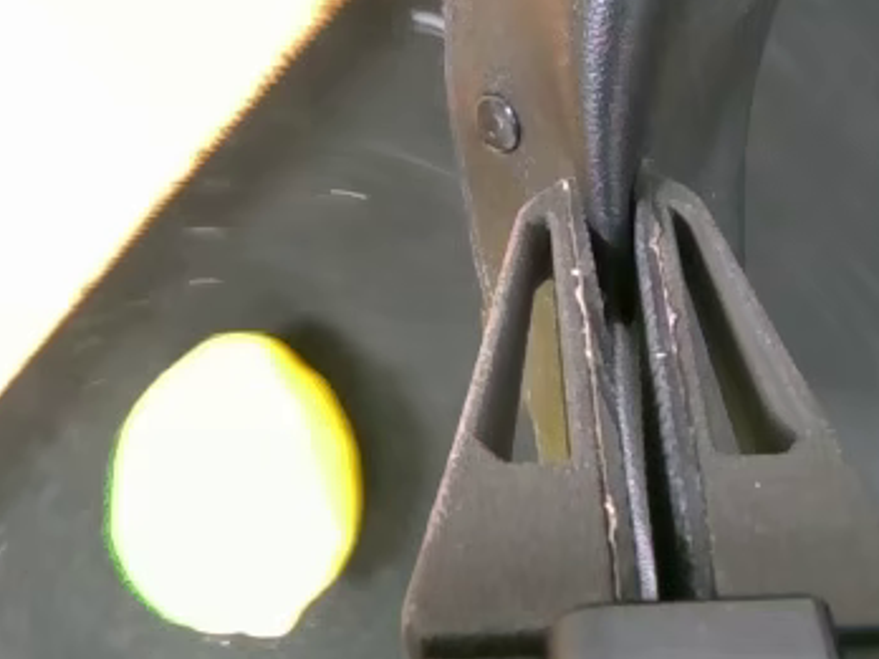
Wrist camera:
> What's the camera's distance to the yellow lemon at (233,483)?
About 229 millimetres
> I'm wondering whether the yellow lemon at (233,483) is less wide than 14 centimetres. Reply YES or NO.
YES
